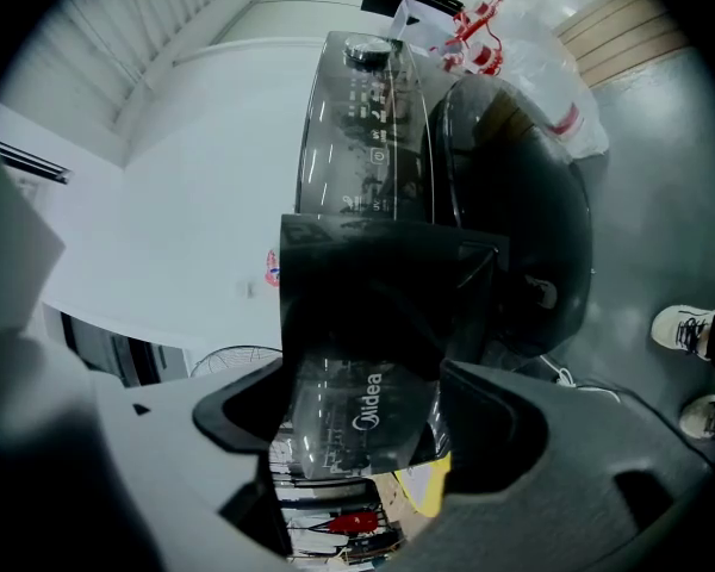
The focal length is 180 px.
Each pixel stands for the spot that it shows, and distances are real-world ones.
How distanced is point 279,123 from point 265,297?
3.354ft

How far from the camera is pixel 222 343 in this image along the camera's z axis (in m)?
0.87

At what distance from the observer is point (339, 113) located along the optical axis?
13.8 cm

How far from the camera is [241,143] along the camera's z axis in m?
0.75

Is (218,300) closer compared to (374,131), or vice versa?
(374,131)

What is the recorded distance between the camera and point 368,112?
0.460 feet

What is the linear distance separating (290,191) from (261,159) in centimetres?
26.7

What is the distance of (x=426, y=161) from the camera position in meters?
0.16

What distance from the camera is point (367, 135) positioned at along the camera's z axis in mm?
142

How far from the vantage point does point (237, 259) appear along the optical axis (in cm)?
84.5

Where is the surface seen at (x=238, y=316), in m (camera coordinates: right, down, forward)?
(-0.649, 0.173, 0.883)

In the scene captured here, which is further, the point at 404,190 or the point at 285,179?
the point at 285,179

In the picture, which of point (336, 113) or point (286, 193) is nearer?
point (336, 113)

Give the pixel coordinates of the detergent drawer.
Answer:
(359, 433)

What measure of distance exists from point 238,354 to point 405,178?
0.78m

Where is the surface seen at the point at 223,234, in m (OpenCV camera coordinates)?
(-0.718, -0.268, 0.809)

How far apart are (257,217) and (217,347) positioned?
0.77m

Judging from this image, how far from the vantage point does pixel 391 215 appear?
6.26 inches
